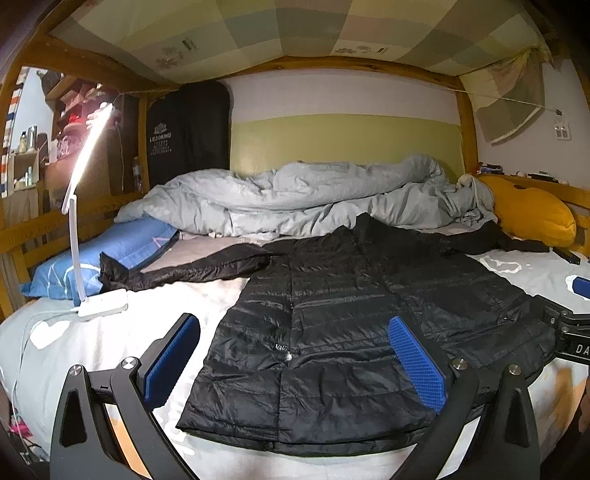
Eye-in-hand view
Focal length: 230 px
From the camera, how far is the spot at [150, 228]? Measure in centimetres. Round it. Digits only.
73
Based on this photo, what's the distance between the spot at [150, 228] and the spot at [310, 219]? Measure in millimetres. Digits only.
603
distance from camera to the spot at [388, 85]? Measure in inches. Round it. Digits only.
39
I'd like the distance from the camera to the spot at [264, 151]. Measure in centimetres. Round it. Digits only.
112
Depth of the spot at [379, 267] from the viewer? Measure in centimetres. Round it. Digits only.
46
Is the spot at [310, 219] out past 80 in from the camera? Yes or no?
No
